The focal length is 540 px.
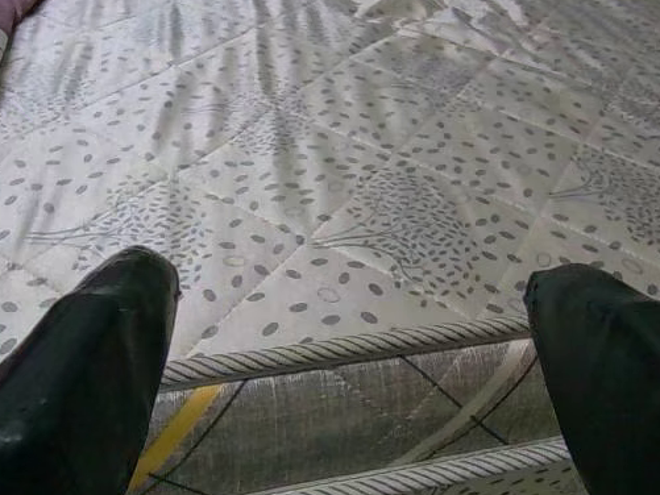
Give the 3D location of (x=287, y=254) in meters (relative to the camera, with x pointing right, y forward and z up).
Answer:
(-0.022, 0.283, -0.004)

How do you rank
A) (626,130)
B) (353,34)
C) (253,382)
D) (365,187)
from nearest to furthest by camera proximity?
(253,382), (365,187), (626,130), (353,34)

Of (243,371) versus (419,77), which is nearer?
(243,371)

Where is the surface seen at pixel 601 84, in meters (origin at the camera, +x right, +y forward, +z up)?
(0.229, 0.465, 0.137)

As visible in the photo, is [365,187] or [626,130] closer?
[365,187]

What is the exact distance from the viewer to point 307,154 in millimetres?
351

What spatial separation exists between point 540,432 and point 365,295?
11.5 cm

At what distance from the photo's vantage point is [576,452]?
0.086 m

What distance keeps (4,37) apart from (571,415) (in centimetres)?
46.0

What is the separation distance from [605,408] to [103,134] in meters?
0.338

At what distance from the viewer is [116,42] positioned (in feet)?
1.433

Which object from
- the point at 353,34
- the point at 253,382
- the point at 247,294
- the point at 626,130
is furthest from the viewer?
the point at 353,34

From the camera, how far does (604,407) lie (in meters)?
0.077

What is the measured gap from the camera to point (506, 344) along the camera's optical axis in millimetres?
260

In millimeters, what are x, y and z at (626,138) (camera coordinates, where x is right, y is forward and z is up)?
(218, 406, 80)

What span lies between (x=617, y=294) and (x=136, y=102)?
362 millimetres

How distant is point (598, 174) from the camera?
368mm

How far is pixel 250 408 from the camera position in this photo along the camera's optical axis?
22.9 centimetres

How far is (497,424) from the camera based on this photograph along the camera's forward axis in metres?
0.267

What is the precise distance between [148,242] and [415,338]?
0.474 feet

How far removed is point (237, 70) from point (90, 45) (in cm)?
12.3

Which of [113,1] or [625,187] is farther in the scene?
[113,1]

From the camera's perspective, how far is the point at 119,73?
0.402 metres
